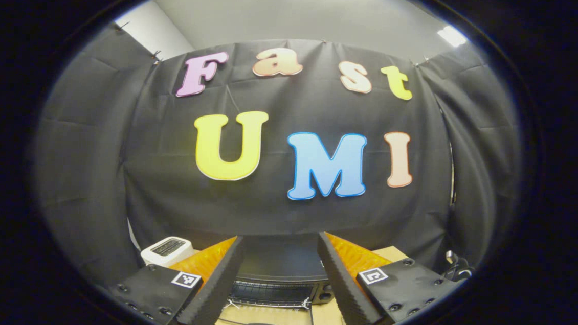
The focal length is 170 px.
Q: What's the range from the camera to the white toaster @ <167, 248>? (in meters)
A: 0.407 m
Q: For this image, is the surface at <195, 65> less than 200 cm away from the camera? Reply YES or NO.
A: YES
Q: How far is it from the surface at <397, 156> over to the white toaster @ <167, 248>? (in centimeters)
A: 112.4 cm
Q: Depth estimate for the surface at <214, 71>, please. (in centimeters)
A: 71.1 cm
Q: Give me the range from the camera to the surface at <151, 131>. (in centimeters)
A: 65.3 cm
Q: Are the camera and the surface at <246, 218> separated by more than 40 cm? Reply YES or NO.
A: YES
